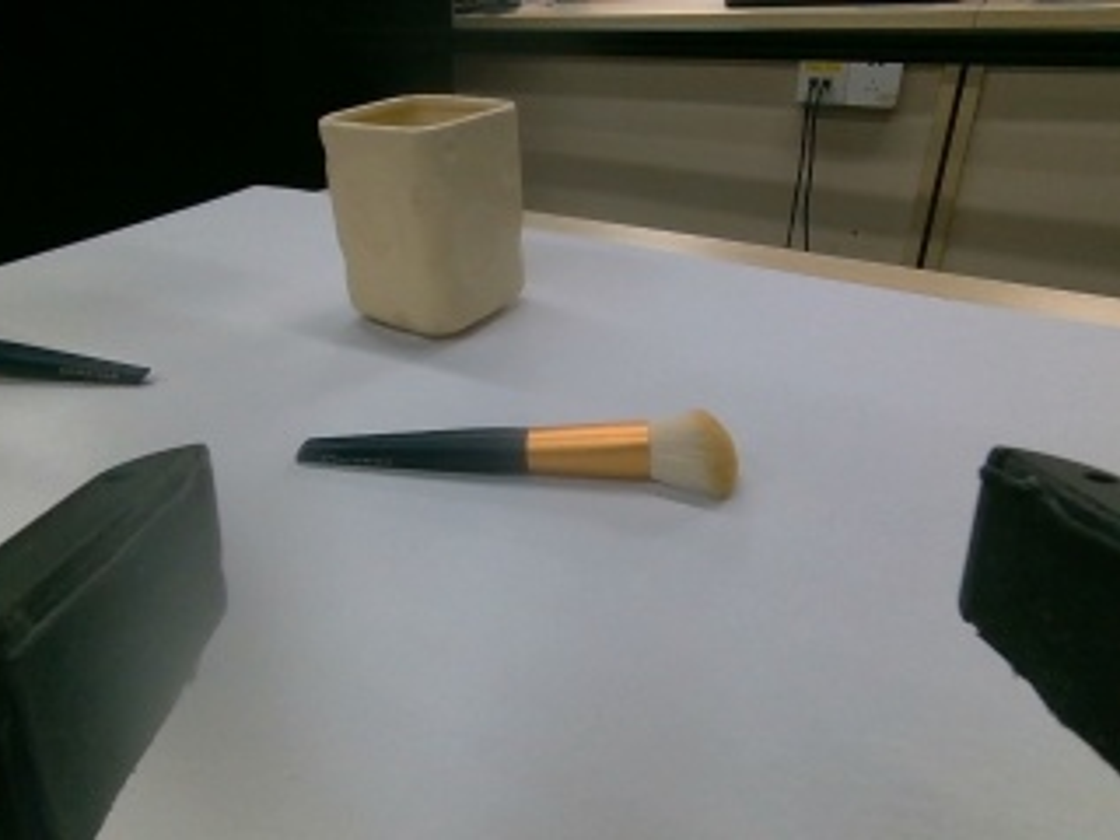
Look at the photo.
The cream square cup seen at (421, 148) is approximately 9.5 centimeters in width.
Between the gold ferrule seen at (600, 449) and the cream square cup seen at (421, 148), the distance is 16.7 centimeters.
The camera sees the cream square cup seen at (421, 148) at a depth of 34.8 centimeters.
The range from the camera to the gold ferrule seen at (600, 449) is 28.4 centimeters.
